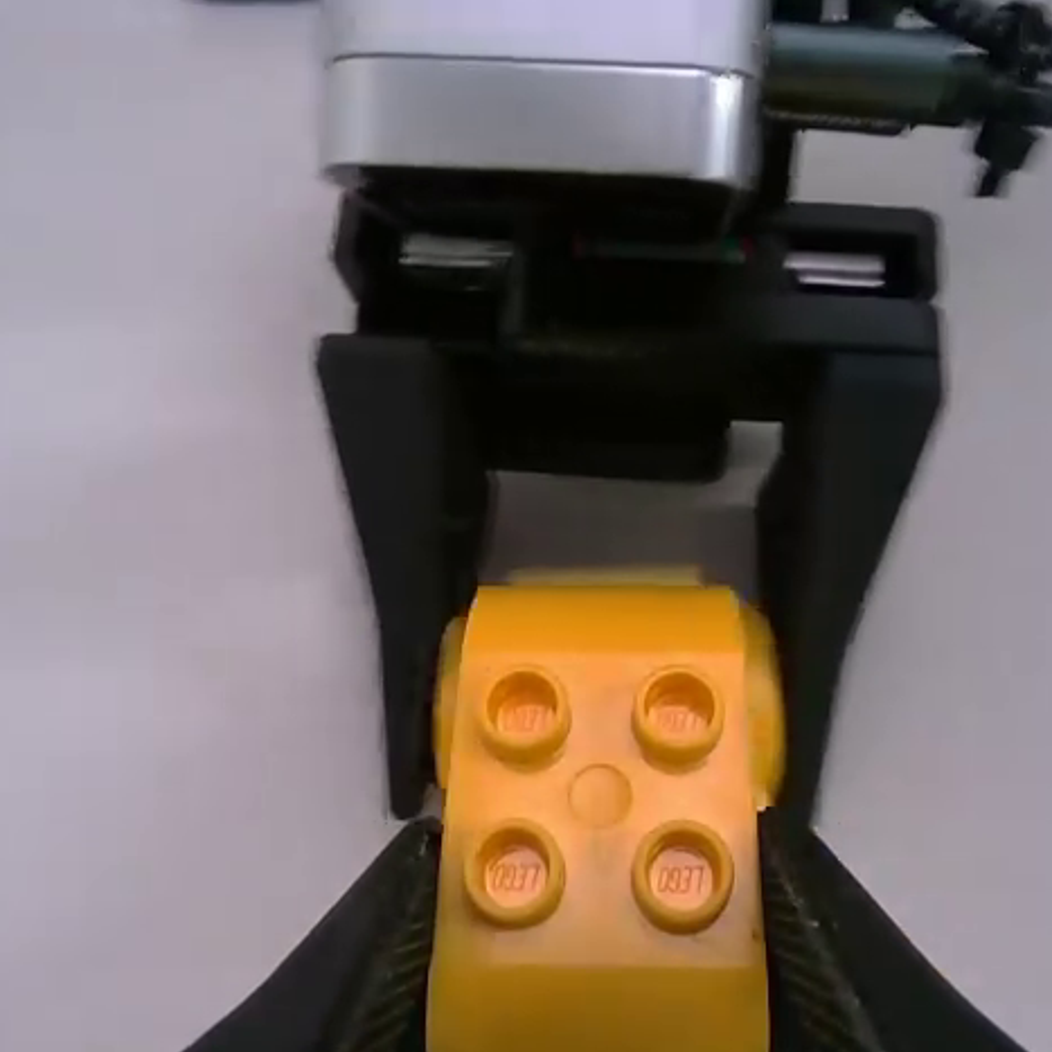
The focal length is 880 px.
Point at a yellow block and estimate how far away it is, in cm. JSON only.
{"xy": [609, 717], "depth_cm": 9.4}
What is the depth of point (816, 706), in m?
0.139
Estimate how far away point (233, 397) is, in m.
0.230
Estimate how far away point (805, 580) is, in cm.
13.7
